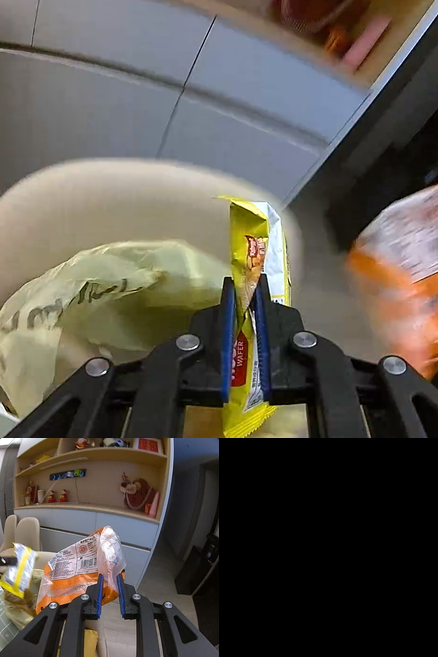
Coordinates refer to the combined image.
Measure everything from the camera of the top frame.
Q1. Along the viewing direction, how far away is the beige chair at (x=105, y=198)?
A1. 22.4 cm from the camera.

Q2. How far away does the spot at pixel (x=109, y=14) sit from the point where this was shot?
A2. The spot at pixel (x=109, y=14) sits about 47.8 cm away.

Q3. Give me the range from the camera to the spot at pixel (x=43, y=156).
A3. The depth is 74.6 cm.

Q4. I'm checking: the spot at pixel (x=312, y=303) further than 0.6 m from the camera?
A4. Yes

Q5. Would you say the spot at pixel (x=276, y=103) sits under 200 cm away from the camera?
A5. Yes

